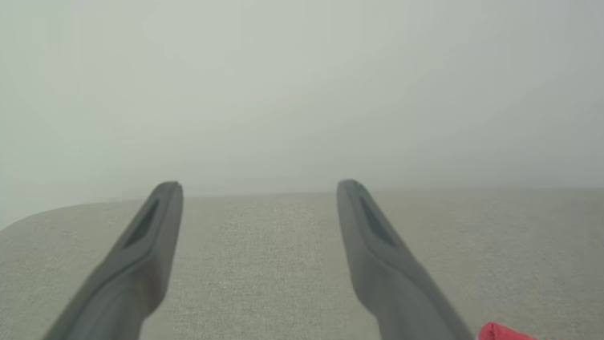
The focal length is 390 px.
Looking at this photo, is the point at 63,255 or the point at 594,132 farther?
the point at 594,132

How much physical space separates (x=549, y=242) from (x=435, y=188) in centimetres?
35.3

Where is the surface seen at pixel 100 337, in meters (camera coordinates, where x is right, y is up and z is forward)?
(-0.033, -0.028, 0.062)

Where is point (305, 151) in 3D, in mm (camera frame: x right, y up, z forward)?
(5, 37, 718)

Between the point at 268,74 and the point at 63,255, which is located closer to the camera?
the point at 63,255

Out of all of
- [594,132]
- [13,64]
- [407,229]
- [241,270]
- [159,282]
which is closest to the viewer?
[159,282]

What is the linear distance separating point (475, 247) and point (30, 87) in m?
0.724

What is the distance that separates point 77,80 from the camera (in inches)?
25.51

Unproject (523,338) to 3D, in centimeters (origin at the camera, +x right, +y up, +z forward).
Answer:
(13.7, -10.5, 25.2)

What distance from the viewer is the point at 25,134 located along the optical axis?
685 mm

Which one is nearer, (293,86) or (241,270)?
(241,270)

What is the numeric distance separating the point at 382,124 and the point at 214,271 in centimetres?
44.0

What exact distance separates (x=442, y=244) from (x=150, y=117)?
0.522m

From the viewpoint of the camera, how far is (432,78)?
67.7 cm

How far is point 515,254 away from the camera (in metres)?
0.390

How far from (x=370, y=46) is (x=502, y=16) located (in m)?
0.213

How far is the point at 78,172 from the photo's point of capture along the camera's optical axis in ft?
2.368

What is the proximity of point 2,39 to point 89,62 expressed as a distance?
14.7 cm

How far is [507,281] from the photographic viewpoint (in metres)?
0.354

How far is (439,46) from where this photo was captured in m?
0.657

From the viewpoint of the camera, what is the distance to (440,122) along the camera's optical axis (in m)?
0.709

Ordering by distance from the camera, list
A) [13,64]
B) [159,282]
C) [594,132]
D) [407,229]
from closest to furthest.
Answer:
[159,282] → [407,229] → [13,64] → [594,132]

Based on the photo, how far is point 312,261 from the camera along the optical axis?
0.382 meters
